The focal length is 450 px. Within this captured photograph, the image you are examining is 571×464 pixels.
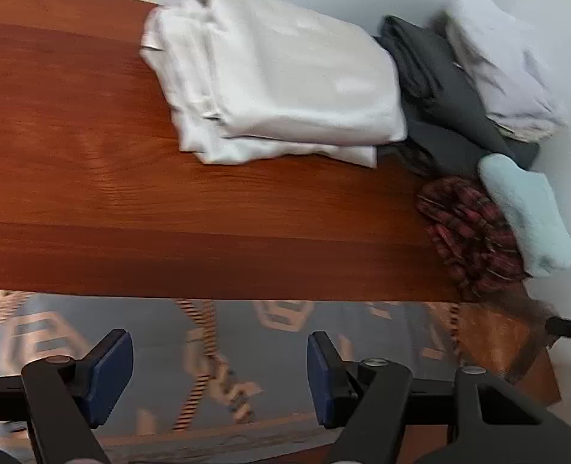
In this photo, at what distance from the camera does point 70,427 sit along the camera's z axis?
2.62 inches

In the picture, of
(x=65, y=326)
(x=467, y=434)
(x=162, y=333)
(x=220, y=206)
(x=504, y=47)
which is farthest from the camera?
(x=504, y=47)

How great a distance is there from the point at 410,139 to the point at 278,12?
9.45 inches

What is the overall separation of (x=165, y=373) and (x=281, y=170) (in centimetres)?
25.8

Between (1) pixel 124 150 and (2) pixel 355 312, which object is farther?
(2) pixel 355 312

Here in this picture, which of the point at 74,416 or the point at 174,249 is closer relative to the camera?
the point at 74,416

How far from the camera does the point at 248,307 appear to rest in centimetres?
36.5

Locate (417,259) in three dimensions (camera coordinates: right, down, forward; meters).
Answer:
(0.164, 0.034, 0.535)

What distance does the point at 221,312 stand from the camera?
34.8 cm

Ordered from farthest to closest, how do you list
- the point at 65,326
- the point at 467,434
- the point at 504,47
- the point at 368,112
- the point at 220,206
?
1. the point at 504,47
2. the point at 368,112
3. the point at 220,206
4. the point at 65,326
5. the point at 467,434

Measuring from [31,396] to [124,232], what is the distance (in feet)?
0.90

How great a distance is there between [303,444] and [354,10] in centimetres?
59.5

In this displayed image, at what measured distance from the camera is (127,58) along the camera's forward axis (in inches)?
17.22

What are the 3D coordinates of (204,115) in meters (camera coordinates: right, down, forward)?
(-0.074, -0.109, 0.402)

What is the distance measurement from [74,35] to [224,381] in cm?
38.4

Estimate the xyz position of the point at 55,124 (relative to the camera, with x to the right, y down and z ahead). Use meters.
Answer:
(-0.198, -0.095, 0.345)

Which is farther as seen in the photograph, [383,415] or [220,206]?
[220,206]

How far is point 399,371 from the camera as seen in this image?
0.332 ft

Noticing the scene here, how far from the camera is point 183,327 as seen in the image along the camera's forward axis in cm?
32.4

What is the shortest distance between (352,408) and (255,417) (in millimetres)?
243

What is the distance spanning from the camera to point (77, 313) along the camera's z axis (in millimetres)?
281

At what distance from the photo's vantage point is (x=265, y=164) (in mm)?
467

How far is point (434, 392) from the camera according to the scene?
9.5cm
